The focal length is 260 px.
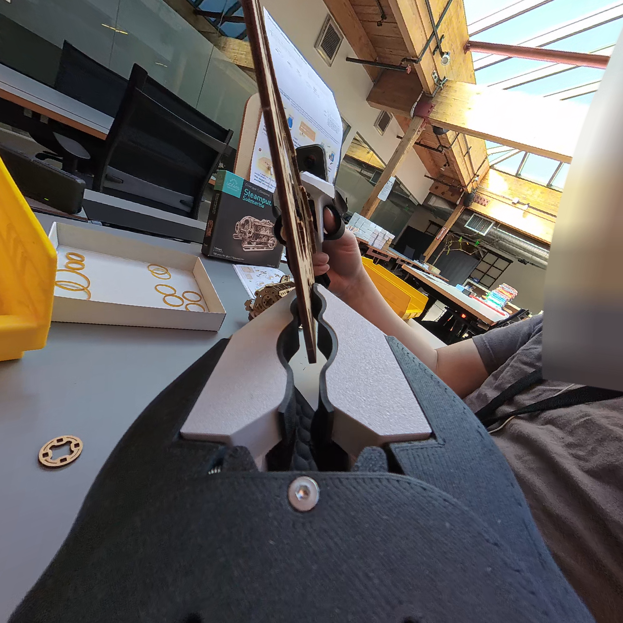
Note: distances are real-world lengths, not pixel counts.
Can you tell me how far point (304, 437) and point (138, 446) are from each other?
0.746 feet

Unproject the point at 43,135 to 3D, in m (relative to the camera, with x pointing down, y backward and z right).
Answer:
(-0.814, -1.206, -1.237)

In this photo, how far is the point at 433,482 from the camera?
0.181 feet

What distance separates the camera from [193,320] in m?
0.336

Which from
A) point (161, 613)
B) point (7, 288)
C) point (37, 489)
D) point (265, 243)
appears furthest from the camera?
point (265, 243)

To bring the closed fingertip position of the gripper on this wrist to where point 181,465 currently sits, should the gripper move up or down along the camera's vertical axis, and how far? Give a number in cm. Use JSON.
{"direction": "down", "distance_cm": 4.9}

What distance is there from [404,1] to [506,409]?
186.90 inches

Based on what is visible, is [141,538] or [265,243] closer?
[141,538]

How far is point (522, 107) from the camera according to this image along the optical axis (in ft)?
12.193

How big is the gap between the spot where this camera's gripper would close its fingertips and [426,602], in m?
0.129

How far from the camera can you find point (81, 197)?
1.418 ft

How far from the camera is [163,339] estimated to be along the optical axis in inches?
12.17

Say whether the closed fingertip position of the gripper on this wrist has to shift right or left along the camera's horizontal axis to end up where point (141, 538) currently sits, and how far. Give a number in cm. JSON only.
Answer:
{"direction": "left", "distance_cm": 2.8}

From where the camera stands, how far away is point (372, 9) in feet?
12.265

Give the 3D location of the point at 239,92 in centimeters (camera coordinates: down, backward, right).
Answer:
(-311.5, -371.5, -102.6)

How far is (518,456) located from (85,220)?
0.689m

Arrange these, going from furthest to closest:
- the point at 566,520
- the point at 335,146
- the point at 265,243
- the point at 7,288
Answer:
the point at 335,146 → the point at 265,243 → the point at 7,288 → the point at 566,520

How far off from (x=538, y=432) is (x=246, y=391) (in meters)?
0.323

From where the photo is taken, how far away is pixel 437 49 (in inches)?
150.74

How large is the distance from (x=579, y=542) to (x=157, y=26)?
466.2cm

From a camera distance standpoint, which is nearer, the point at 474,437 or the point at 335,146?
the point at 474,437

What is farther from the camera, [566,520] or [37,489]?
[566,520]

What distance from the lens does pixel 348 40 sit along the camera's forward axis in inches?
165.64

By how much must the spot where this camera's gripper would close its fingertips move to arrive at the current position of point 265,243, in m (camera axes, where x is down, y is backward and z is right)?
(-0.151, -0.479, -0.110)

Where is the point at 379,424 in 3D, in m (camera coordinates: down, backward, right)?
(0.029, -0.066, 0.017)

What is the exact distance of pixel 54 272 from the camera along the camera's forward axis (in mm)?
187

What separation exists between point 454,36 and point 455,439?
6037mm
